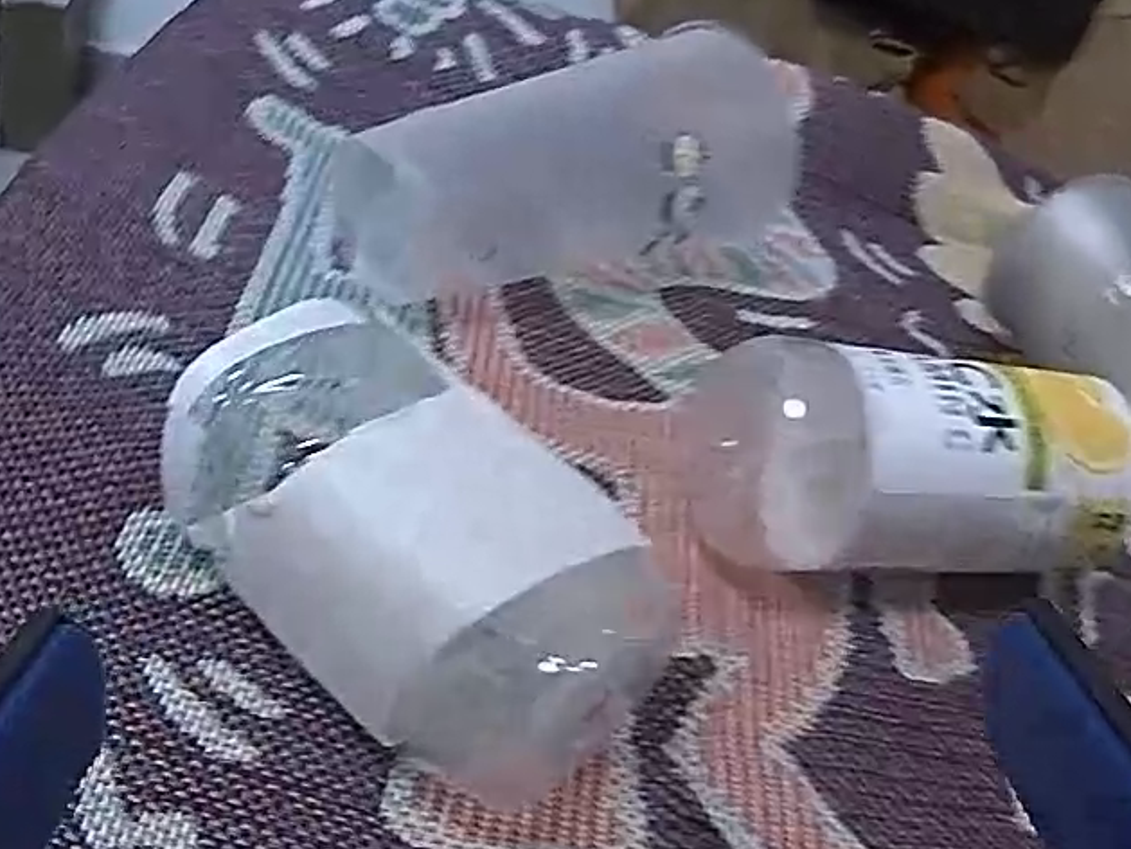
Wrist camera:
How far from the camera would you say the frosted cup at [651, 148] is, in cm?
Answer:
Around 36.8 centimetres.
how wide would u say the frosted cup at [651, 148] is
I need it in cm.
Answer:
Maybe 6.7 centimetres.
